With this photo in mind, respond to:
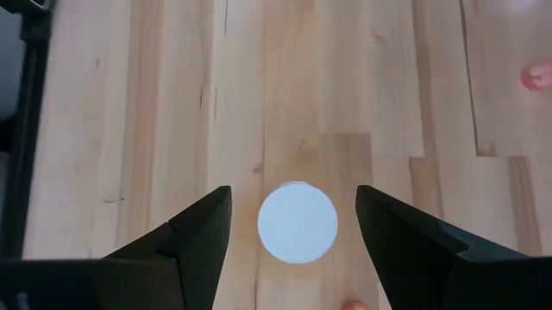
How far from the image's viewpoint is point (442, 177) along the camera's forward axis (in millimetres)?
228

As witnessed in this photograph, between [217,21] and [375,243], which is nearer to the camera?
[375,243]

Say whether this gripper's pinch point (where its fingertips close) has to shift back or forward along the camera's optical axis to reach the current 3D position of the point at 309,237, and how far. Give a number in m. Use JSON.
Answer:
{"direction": "forward", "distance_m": 0.049}

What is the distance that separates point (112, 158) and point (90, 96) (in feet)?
0.188

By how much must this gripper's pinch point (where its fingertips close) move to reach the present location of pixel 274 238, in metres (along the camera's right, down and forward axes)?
(-0.010, 0.029, 0.048)

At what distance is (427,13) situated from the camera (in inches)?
9.88

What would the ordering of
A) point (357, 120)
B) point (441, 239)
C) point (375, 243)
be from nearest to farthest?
point (441, 239)
point (375, 243)
point (357, 120)

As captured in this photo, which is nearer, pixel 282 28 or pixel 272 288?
pixel 272 288

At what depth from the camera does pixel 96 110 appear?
0.235 metres

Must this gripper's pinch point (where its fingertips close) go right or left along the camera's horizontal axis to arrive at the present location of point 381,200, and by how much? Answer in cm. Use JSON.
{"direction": "right", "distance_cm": 2.4}

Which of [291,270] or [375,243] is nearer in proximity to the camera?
[375,243]

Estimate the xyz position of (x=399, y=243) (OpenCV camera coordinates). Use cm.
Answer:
(3.5, 2.5, 7.7)

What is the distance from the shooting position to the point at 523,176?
0.228m

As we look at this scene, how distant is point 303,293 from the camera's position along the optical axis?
214 mm

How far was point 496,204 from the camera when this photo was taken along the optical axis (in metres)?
0.225

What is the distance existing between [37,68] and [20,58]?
19mm

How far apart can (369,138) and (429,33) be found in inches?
4.42

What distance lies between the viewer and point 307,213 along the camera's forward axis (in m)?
0.160

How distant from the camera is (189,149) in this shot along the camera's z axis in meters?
0.231

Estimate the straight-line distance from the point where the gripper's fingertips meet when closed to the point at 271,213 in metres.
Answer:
0.054

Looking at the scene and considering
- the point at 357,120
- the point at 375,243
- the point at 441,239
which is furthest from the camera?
the point at 357,120

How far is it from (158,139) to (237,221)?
0.308 ft

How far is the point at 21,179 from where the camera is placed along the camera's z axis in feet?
0.739

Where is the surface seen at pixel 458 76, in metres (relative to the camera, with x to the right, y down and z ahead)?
(0.160, -0.067, 0.242)

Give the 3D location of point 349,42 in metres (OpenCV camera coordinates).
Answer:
(0.067, -0.098, 0.246)

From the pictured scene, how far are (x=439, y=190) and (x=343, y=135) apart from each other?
8.9cm

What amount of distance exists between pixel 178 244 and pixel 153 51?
0.227 meters
